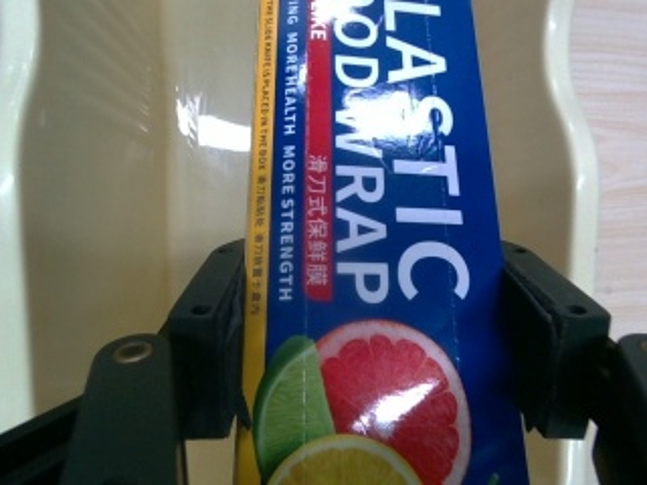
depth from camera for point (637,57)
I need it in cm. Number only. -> 30.2
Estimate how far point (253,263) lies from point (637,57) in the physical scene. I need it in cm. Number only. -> 34.3
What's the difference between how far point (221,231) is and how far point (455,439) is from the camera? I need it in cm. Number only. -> 18.1
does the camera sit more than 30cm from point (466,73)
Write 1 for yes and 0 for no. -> 0
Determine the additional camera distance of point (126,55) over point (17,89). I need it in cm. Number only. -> 7.7
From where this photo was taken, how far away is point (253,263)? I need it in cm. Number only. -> 8.7
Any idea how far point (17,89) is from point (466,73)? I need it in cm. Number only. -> 11.3
